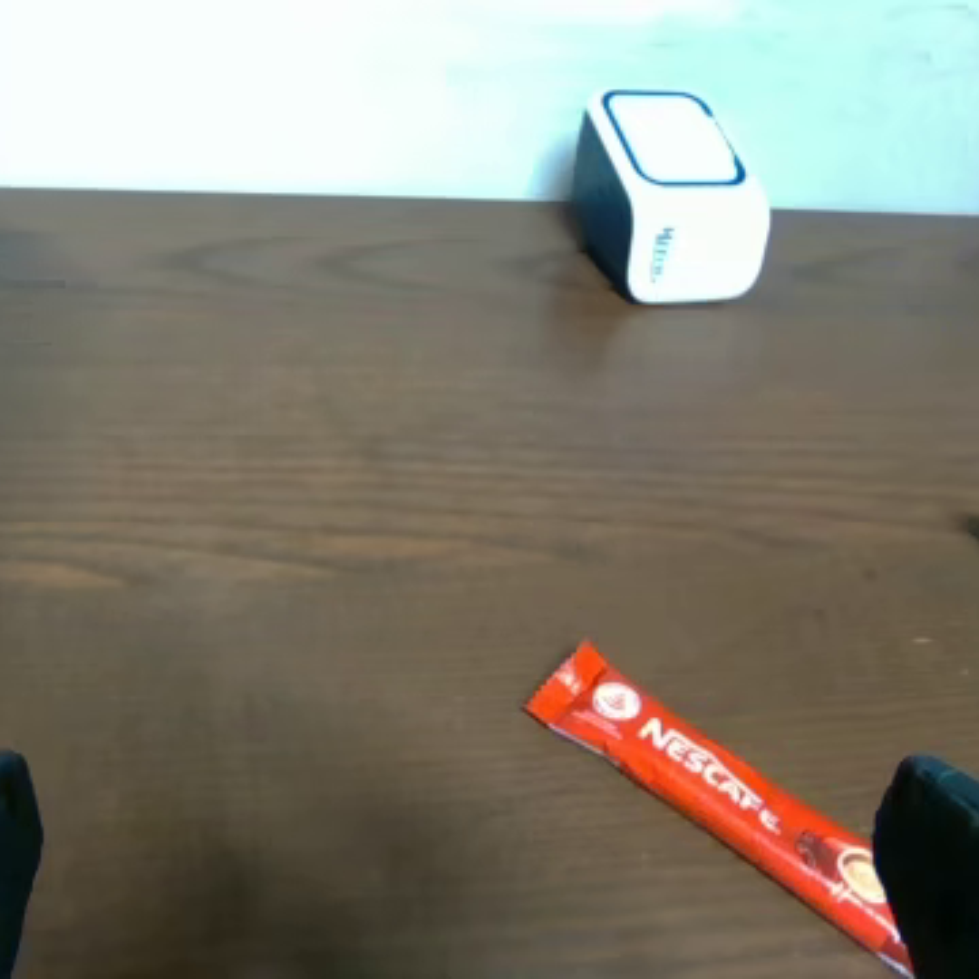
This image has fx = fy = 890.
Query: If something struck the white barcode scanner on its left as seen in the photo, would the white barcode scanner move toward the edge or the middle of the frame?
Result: The edge
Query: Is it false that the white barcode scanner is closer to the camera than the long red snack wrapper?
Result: Yes
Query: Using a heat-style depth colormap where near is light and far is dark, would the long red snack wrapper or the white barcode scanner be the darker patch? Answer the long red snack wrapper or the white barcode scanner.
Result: The white barcode scanner
